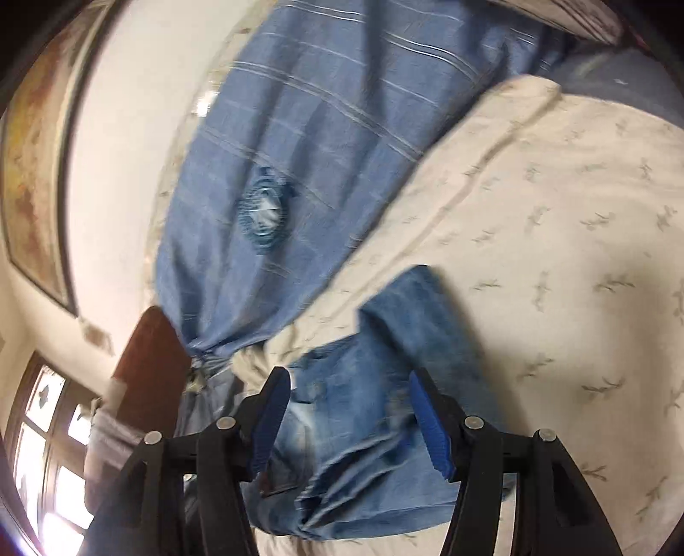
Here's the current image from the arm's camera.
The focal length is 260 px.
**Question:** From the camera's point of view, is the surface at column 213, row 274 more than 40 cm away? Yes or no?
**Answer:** yes

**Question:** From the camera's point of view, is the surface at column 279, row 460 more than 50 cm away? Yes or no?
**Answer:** no

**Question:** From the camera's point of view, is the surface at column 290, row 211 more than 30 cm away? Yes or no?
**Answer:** yes

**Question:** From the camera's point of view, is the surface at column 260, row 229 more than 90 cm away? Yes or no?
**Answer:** no

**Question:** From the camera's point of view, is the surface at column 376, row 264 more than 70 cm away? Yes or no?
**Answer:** no

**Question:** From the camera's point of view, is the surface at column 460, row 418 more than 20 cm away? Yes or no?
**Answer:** no

